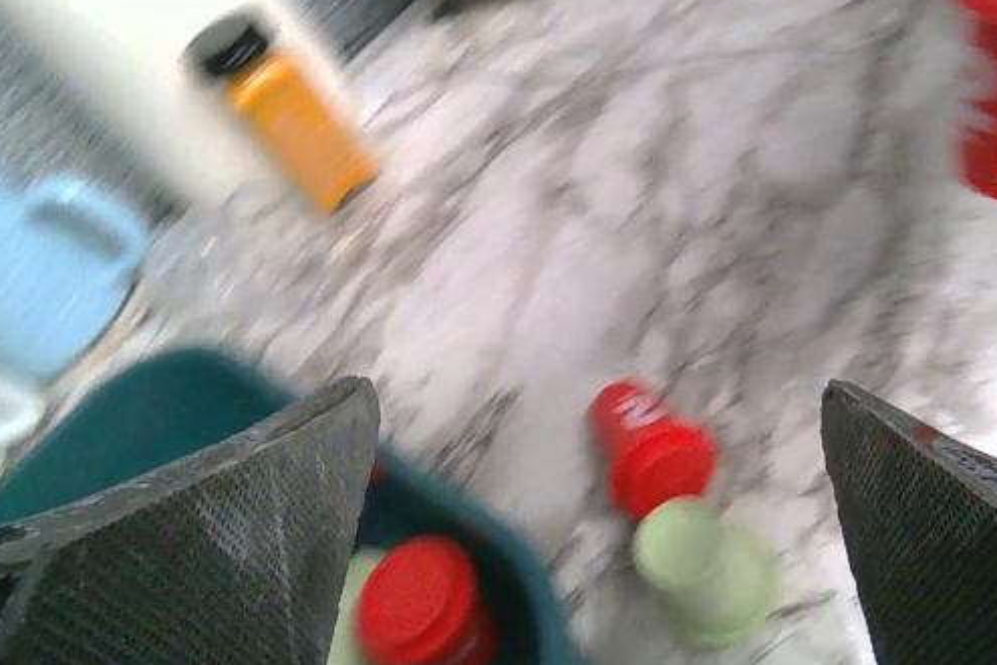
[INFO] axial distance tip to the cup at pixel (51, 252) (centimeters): 20.1
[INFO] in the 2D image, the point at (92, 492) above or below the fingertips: below
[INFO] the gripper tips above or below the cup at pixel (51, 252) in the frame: below
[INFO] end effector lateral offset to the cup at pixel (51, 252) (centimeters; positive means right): -28.5
